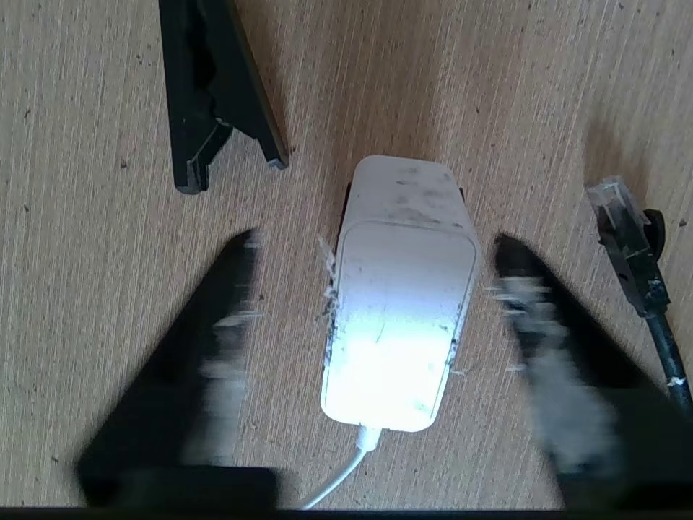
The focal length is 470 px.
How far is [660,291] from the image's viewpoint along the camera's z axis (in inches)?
5.31

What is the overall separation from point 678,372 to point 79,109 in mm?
207

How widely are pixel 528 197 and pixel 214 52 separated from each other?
10.2 cm

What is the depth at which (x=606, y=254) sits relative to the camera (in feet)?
0.49

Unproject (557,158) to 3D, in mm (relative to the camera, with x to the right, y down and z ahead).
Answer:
(65, -31, 146)

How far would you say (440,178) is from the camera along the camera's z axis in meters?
0.11

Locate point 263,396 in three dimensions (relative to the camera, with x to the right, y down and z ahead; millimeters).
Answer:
(-29, 48, 163)

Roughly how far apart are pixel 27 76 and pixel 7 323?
84 mm

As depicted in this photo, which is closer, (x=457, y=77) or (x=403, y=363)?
(x=403, y=363)

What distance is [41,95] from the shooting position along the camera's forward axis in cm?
14.6

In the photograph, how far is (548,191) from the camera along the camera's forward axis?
14.8cm

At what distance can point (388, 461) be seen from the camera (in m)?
0.17

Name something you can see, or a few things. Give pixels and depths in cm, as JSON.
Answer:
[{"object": "small black clip-like block", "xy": [213, 93], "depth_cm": 12.5}, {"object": "white adapter", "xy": [405, 289], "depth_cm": 9.0}]

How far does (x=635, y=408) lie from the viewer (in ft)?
0.24

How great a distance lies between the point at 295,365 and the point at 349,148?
75mm

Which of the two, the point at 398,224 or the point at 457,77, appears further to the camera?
the point at 457,77

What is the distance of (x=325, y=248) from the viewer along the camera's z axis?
5.97 inches
